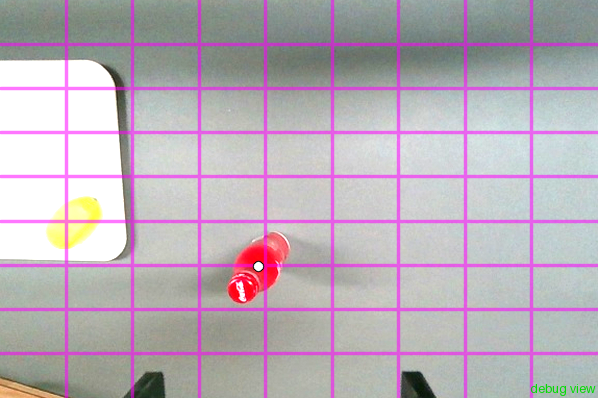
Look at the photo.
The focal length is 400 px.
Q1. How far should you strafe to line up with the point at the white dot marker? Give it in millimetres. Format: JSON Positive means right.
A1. {"right_mm": -39}

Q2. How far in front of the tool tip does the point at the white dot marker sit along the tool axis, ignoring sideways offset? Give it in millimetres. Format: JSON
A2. {"result_mm": 275}

